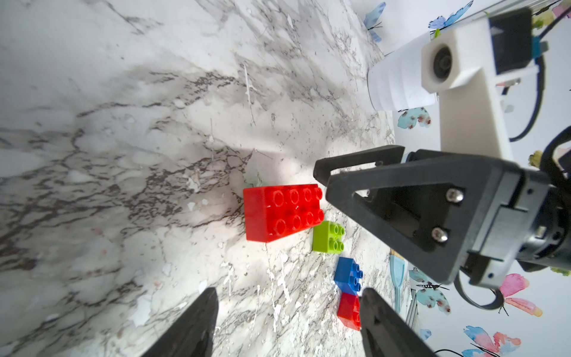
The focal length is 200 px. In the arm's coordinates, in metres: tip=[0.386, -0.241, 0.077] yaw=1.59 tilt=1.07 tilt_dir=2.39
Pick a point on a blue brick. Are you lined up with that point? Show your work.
Blue brick: pixel (348, 273)
Where the gripper would land, going straight down: (214, 276)
Gap right in the picture ≈ 0.177 m
Gap up in the picture ≈ -0.023 m
Picture right, in the arm's axes = (cos(yaw), sin(yaw)) = (cos(1.59), sin(1.59)) = (-0.019, 1.000)
Picture up, in the arm's axes = (-sin(yaw), cos(yaw)) = (-1.000, -0.019)
Move = gap right × picture right + gap up × picture up = 0.177 × (-0.019, 1.000) + (-0.023) × (-1.000, -0.019) = (0.020, 0.177) m
Goal = tip + move = (0.386, -0.241) + (0.020, 0.177) = (0.406, -0.064) m
Length of the move = √(0.020² + 0.177²) = 0.178 m
Lined up (within 0.02 m)? 0.178 ≥ 0.02, so no
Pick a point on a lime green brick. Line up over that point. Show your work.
Lime green brick: pixel (328, 232)
Where the gripper would land, going straight down: (214, 276)
Gap right in the picture ≈ 0.114 m
Gap up in the picture ≈ 0.025 m
Picture right, in the arm's axes = (cos(yaw), sin(yaw)) = (cos(1.59), sin(1.59)) = (-0.019, 1.000)
Picture up, in the arm's axes = (-sin(yaw), cos(yaw)) = (-1.000, -0.019)
Move = gap right × picture right + gap up × picture up = 0.114 × (-0.019, 1.000) + 0.025 × (-1.000, -0.019) = (-0.027, 0.114) m
Goal = tip + move = (0.386, -0.241) + (-0.027, 0.114) = (0.359, -0.127) m
Length of the move = √((-0.027)² + 0.114²) = 0.117 m
Lined up already (within 0.02 m)? 0.117 ≥ 0.02, so no
